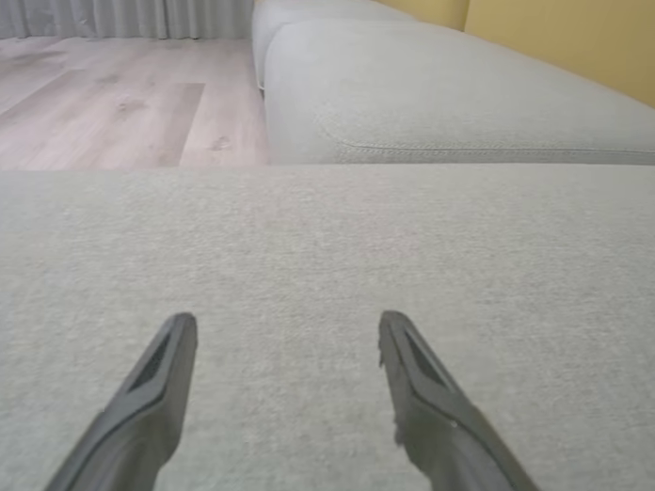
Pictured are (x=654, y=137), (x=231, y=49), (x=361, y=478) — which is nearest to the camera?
(x=361, y=478)

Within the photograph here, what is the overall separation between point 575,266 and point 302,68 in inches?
29.35

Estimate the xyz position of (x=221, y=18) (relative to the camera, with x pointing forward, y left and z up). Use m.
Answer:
(3.220, 0.728, 1.550)

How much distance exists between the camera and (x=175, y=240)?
0.247 meters

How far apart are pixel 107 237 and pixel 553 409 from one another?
228 millimetres

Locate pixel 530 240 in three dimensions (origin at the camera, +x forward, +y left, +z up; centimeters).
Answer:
(26.3, -11.0, 0.2)

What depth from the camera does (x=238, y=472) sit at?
0.135 m

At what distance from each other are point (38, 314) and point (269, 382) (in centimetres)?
11.0

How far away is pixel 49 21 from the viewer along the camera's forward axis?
3.025 meters

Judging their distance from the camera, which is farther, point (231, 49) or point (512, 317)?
point (231, 49)

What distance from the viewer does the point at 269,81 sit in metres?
1.244

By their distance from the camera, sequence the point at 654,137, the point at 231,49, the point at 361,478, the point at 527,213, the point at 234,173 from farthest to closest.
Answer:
1. the point at 231,49
2. the point at 654,137
3. the point at 234,173
4. the point at 527,213
5. the point at 361,478

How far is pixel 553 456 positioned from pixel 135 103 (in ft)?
6.453

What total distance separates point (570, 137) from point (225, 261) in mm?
511

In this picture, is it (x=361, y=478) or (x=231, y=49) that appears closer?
(x=361, y=478)

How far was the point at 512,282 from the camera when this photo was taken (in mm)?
227

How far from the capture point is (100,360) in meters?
0.168

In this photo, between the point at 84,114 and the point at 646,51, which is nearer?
the point at 646,51

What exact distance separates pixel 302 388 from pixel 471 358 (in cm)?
6.7

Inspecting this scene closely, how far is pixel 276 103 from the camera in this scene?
3.373 feet

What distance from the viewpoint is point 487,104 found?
0.631m

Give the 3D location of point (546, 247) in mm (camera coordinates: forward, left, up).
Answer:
(256, -116, -2)

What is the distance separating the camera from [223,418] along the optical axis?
0.493 feet
